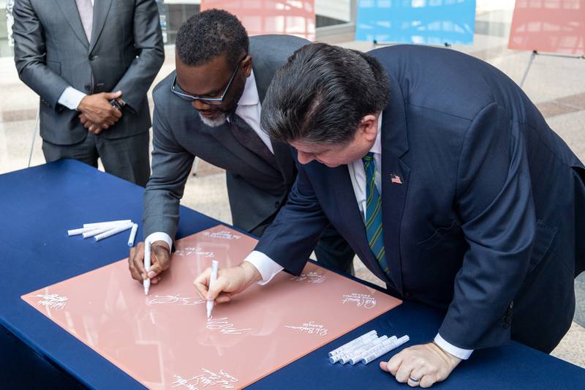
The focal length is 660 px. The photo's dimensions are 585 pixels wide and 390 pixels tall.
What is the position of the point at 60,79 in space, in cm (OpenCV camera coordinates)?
(-103, -51, 294)

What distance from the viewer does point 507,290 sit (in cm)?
134

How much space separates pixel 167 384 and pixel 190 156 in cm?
102

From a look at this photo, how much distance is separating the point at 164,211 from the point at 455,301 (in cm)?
101

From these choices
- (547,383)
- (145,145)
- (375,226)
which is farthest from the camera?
(145,145)

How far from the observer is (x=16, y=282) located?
1831 mm

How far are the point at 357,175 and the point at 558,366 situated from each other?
2.00 ft

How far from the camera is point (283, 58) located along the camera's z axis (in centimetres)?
208

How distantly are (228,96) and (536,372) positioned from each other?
109 cm

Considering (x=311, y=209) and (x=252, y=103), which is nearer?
(x=311, y=209)

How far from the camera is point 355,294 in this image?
173cm

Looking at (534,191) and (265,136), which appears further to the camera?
(265,136)

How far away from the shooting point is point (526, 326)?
171cm

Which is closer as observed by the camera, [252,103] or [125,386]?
[125,386]

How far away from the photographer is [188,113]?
212 centimetres

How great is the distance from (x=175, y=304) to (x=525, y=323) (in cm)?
90

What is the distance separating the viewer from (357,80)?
4.18ft

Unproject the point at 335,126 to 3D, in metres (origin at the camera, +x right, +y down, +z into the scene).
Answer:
(0.08, -0.13, 1.28)

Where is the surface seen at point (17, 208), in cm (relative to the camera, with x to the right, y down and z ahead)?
(-97, 5, 233)

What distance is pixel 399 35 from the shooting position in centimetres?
458

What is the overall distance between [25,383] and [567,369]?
1.34 meters

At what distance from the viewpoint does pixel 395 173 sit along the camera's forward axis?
4.70 ft

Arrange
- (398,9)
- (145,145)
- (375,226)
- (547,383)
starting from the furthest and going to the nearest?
(398,9), (145,145), (375,226), (547,383)
